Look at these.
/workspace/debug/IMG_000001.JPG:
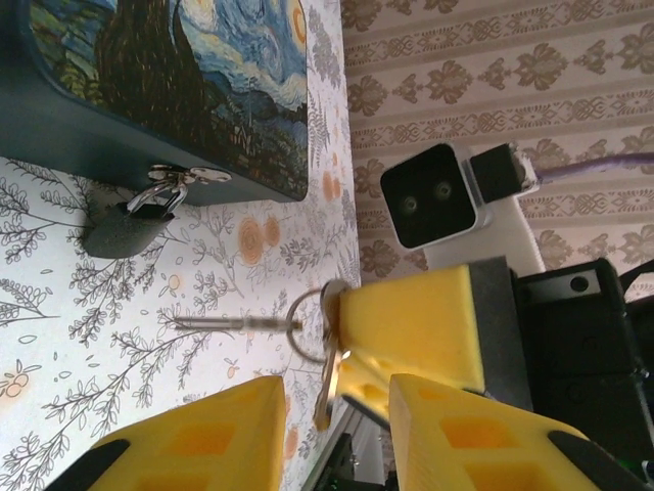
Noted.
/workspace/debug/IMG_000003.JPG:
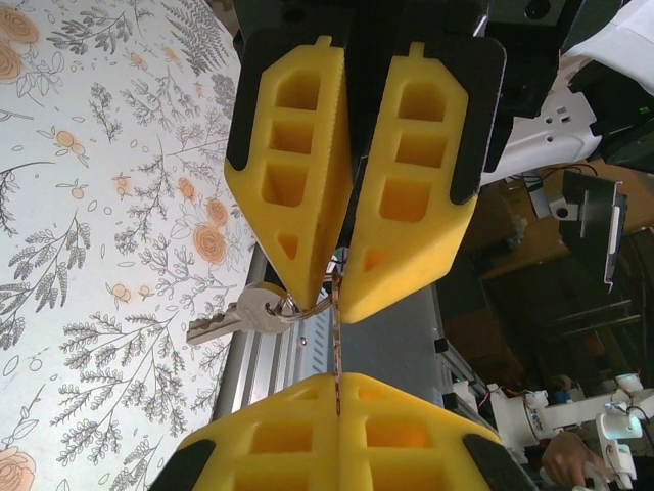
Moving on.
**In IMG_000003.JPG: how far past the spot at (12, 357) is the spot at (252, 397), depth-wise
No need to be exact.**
13 cm

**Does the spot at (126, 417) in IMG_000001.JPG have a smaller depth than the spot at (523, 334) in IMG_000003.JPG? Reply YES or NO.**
YES

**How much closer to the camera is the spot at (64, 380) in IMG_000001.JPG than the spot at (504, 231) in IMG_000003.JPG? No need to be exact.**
529 cm

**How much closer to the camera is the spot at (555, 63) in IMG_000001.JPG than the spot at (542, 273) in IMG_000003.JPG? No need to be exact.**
405 cm

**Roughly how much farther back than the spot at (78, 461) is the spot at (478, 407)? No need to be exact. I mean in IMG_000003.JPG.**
72 cm

